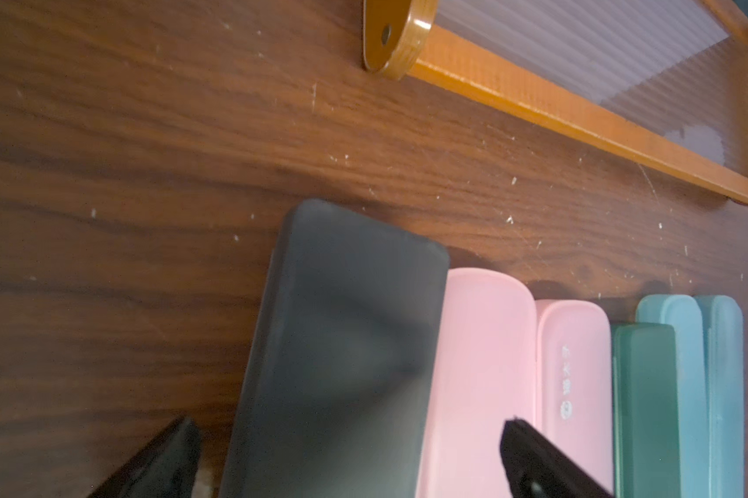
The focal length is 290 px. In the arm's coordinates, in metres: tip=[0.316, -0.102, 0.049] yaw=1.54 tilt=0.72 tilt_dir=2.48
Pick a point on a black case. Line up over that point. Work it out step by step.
Black case: pixel (338, 337)
Where the gripper would land: (348, 412)
Gap right in the image ~ -0.004 m
Gap up in the image ~ 0.024 m
Image right, in the arm's axes = (cos(yaw), sin(yaw)) = (cos(1.54), sin(1.54)) = (0.031, 1.000)
Image up, in the arm's axes = (-sin(yaw), cos(yaw)) = (-1.000, 0.031)
Move = gap right * image right + gap up * image up = -0.004 * (0.031, 1.000) + 0.024 * (-1.000, 0.031) = (-0.024, -0.003) m
New position = tip + move = (0.316, -0.102) + (-0.024, -0.003) = (0.292, -0.105) m
Length of the move = sqrt((-0.024)**2 + (-0.003)**2) = 0.024 m
Lined up to begin with (within 0.02 m)? 0.024 >= 0.02, so no
